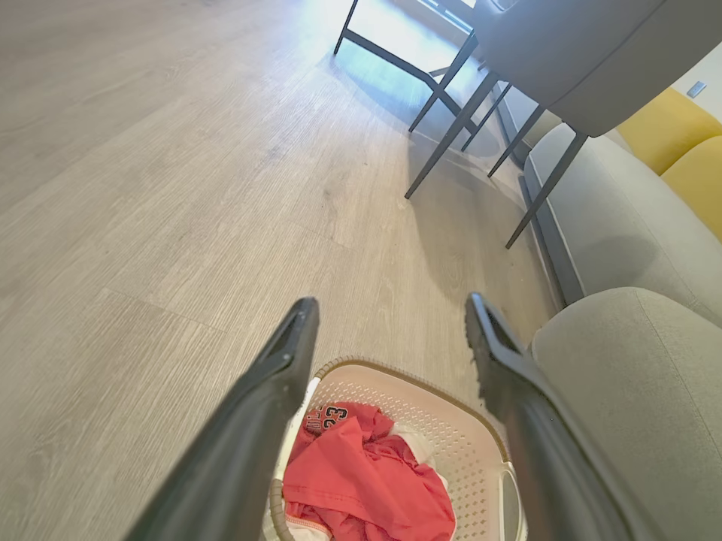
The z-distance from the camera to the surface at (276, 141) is 102.1 centimetres.
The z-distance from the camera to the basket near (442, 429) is 55.6 centimetres.
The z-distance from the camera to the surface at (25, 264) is 56.5 centimetres.
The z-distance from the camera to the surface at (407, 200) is 112.1 centimetres.
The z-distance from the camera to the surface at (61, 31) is 93.2 centimetres.
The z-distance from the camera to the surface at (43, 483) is 41.2 centimetres.
